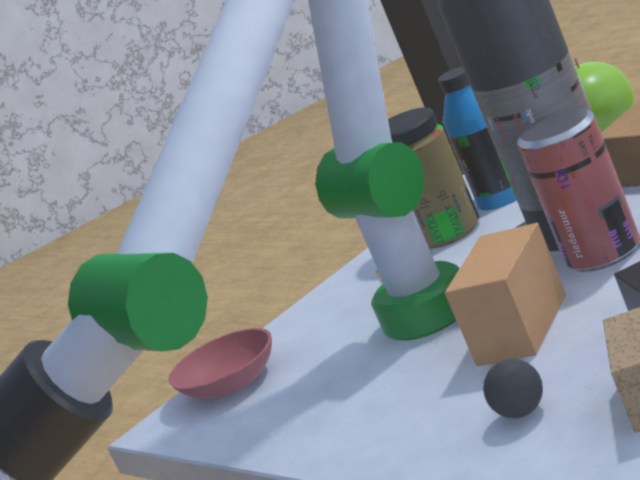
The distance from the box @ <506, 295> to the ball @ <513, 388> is 0.11 m.
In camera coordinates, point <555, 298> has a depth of 1.39 m.
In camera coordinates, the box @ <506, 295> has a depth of 1.32 m.
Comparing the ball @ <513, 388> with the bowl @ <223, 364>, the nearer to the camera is the ball.
